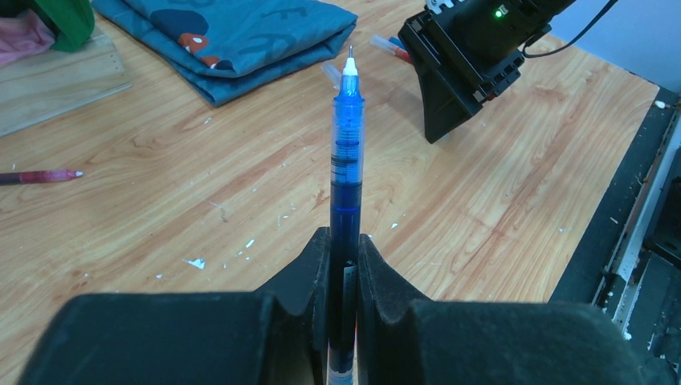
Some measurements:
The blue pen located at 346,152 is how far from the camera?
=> 10.0 centimeters.
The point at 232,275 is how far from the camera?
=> 26.6 centimeters.
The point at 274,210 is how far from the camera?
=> 30.4 centimeters.
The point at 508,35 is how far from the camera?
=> 26.4 centimeters.
